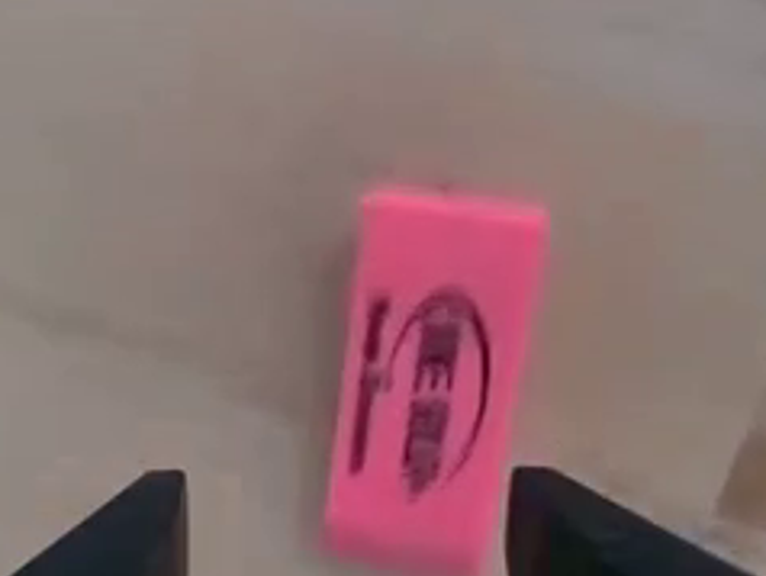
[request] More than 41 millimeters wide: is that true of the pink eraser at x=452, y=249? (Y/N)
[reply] N
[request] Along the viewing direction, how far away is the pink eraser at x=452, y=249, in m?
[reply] From the lens, the pink eraser at x=452, y=249 is about 0.123 meters away.
